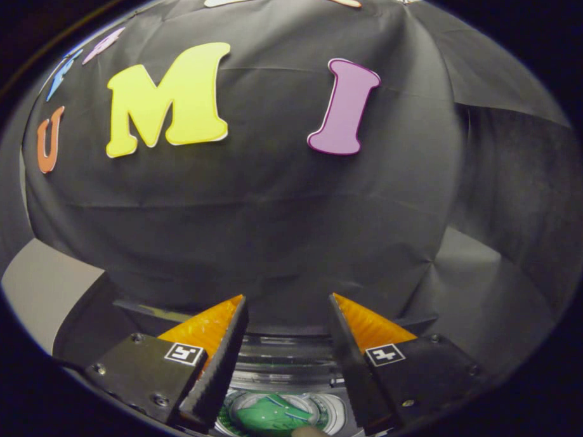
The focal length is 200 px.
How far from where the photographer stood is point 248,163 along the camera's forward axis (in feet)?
1.384

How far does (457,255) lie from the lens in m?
0.399

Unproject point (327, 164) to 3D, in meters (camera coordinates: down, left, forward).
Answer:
(-0.137, -0.079, 0.435)

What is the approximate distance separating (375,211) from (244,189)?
32.3 cm

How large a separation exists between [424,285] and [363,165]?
0.444 m

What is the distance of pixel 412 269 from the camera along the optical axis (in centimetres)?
51.1

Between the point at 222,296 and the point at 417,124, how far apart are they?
2.621ft

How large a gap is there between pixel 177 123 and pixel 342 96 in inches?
14.43

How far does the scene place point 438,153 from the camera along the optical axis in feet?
1.263

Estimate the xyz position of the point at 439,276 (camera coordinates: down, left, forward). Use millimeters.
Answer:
(190, -420, 441)

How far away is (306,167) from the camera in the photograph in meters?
0.435

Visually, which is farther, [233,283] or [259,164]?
[233,283]

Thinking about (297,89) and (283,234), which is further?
(283,234)

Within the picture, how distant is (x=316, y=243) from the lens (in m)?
0.532

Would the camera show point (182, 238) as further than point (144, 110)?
Yes

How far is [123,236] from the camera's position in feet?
1.623

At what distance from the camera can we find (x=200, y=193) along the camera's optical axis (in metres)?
0.450

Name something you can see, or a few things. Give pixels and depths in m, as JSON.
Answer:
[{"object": "square black-and-white coded marker", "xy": [184, 354], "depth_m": 0.055}]
